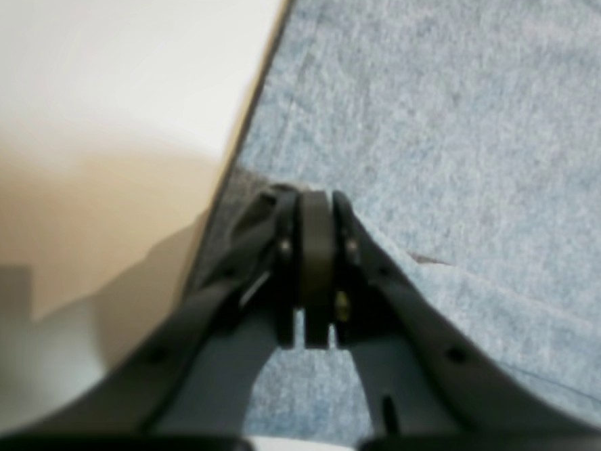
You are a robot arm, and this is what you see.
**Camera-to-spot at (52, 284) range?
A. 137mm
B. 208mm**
A

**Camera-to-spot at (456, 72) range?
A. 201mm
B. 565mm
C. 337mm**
A

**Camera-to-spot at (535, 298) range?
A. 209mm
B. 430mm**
A

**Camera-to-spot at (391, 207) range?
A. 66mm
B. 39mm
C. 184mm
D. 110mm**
C

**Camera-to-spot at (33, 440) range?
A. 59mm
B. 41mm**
B

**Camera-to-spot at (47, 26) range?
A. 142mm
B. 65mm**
A

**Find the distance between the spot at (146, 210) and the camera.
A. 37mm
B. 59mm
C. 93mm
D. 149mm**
D

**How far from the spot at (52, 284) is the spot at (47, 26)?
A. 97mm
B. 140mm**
A

